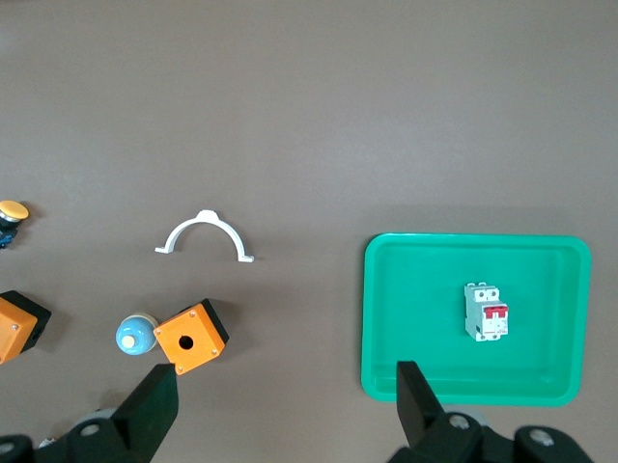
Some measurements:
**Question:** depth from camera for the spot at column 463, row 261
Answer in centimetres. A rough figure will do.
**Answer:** ~58 centimetres

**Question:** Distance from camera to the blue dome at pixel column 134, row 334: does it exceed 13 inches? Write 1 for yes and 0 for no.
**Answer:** 1

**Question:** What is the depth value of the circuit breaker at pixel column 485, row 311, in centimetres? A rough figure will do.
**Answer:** ~52 centimetres

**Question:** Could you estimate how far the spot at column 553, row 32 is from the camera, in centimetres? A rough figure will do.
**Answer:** ~54 centimetres

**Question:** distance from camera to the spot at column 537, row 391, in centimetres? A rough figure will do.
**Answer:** ~58 centimetres

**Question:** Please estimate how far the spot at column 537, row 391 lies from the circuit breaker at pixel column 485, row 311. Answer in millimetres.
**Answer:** ~187 millimetres

